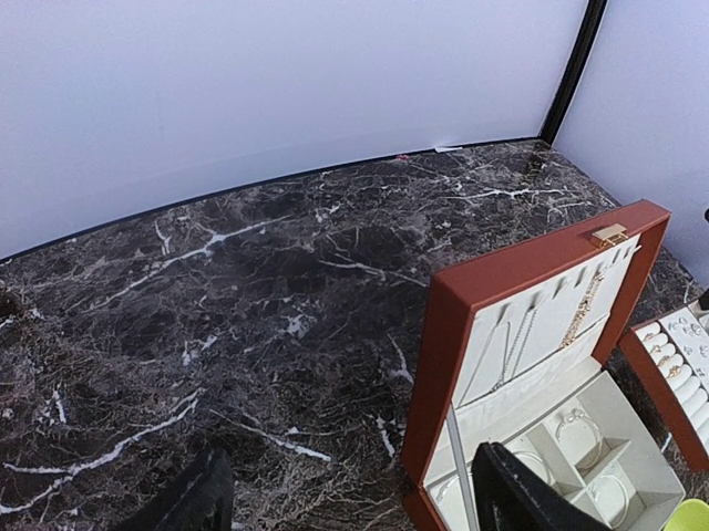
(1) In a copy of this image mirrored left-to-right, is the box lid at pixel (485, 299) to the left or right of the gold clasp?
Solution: Right
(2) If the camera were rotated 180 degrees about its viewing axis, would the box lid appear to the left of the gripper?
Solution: Yes
